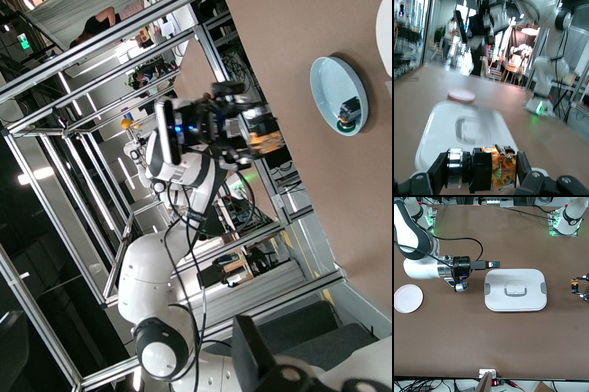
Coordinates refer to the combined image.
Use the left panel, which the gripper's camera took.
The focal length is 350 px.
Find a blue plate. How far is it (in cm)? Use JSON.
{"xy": [333, 77], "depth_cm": 74.7}
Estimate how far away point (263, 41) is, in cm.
104.4
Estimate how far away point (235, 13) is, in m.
1.146
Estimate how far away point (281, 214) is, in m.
2.016
